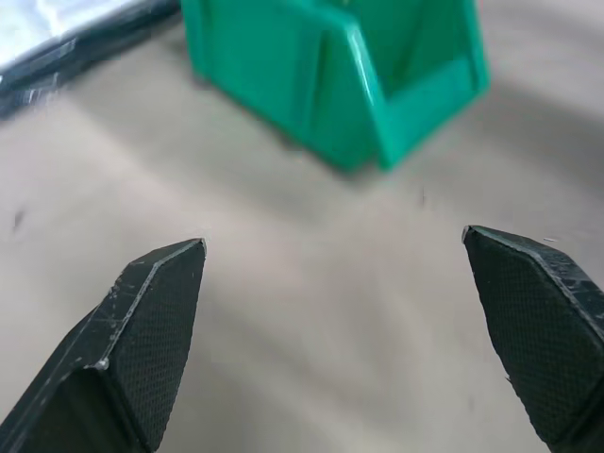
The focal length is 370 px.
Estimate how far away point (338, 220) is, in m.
0.19
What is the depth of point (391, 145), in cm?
16.0
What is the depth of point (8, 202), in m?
0.17
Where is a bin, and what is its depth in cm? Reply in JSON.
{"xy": [377, 85], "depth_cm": 15.4}
